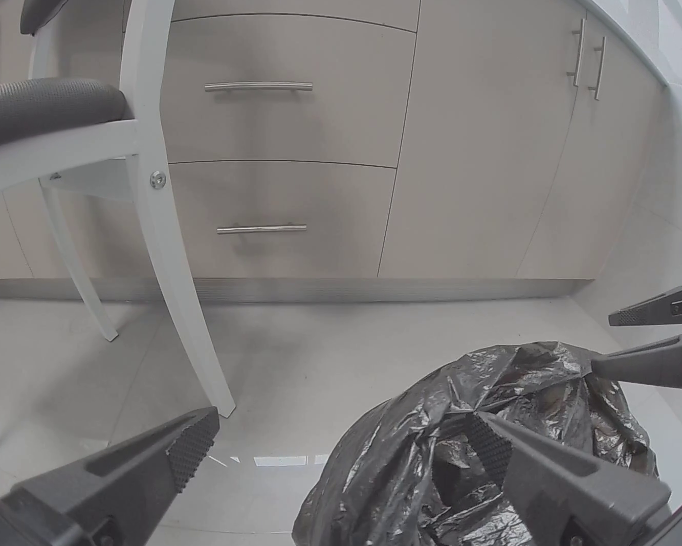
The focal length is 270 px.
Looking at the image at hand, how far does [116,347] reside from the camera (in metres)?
0.43

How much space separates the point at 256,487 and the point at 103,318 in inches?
17.57

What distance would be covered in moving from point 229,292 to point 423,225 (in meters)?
0.45

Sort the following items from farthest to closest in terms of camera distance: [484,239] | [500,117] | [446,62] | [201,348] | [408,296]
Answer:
[408,296], [484,239], [500,117], [446,62], [201,348]

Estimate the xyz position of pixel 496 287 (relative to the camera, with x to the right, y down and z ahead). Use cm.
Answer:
(44.9, 4.0, 70.1)

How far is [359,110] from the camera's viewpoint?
37.4 cm

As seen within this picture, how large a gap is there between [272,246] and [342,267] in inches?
5.58

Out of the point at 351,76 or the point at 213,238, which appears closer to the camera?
the point at 351,76

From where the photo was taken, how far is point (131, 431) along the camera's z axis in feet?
1.01

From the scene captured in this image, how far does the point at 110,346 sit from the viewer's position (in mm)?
433

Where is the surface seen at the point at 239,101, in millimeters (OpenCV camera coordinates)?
(-149, -257, 339)

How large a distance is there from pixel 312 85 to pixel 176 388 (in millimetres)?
528

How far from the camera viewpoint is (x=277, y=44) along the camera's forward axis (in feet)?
1.00

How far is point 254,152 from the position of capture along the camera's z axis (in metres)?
0.39

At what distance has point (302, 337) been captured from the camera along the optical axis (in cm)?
53.6

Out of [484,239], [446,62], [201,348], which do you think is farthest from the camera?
[484,239]

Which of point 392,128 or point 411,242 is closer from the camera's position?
point 392,128

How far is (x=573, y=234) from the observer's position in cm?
56.5

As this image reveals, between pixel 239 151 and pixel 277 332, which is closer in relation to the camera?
pixel 239 151

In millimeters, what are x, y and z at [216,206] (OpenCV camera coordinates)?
(-211, -115, 421)

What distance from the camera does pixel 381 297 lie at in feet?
2.16

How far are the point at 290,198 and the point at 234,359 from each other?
0.31m

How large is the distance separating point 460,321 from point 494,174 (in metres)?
0.36
